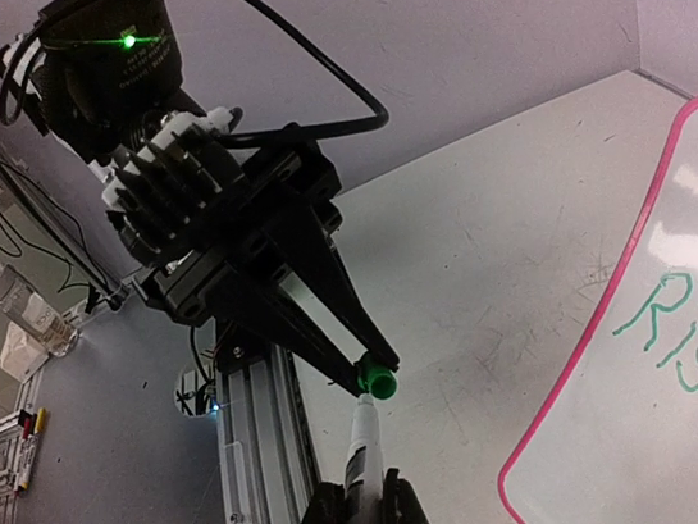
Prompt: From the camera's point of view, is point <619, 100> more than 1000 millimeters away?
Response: No.

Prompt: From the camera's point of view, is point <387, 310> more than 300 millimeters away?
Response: Yes.

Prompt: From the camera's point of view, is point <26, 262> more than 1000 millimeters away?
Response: No.

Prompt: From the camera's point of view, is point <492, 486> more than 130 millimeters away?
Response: Yes.

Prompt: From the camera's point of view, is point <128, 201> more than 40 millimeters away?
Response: Yes.

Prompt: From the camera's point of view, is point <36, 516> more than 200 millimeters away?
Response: Yes.

